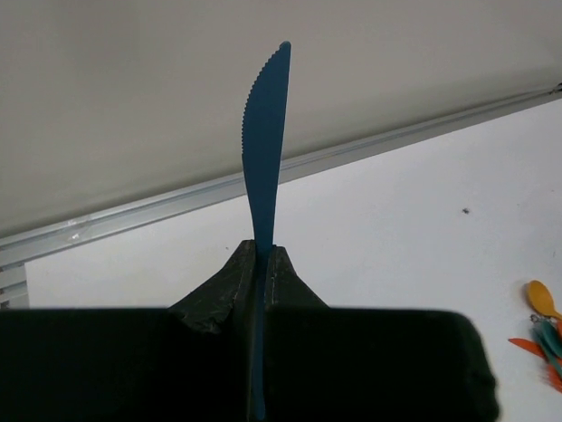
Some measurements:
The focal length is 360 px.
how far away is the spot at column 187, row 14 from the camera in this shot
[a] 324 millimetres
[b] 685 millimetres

a

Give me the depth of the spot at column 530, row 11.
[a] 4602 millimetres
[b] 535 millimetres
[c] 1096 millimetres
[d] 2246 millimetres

b

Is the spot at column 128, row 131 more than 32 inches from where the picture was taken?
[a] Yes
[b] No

b

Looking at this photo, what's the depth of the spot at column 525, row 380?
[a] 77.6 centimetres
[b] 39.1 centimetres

b

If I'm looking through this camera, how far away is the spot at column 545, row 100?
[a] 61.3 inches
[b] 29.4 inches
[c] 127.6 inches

b

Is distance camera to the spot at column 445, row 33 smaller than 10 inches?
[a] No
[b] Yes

a

